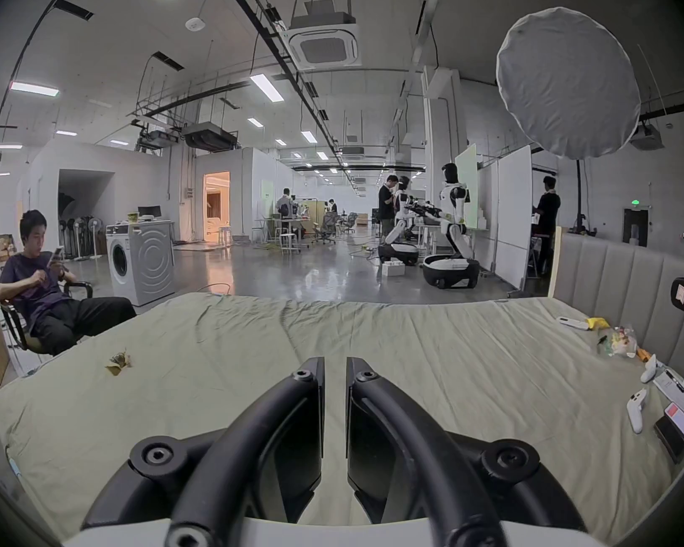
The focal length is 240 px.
Question: Distance from camera: which is greater, pixel column 405, row 181 or pixel column 479, row 220?
Answer: pixel column 405, row 181

Question: Which lies at a shorter distance from the camera: pixel column 171, row 151 or pixel column 137, row 241?
Answer: pixel column 137, row 241

Question: How much distance separates the camera from pixel column 130, row 335? Roughly is fine. Spell it out.
Answer: two feet

